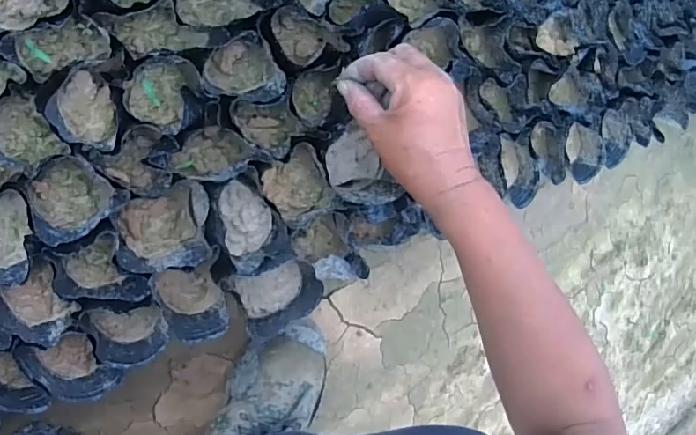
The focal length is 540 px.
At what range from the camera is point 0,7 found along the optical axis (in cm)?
33.4

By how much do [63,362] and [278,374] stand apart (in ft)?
0.682

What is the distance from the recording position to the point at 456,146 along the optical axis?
15.43 inches

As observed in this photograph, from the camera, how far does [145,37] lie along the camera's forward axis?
392mm

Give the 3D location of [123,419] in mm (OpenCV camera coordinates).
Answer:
(-227, 206, 492)

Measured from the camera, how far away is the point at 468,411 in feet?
2.335

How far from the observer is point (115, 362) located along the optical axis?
41.0cm

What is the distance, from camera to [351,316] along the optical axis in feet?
1.911

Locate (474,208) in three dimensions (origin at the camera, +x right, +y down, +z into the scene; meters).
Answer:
(0.090, -0.008, 0.380)

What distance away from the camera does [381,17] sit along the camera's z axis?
1.477 ft

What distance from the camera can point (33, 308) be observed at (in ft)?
1.271

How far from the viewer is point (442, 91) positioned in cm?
38.3

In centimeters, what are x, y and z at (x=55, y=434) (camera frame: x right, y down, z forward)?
(-28.5, 21.1, 44.5)

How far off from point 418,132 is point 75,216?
0.270 meters
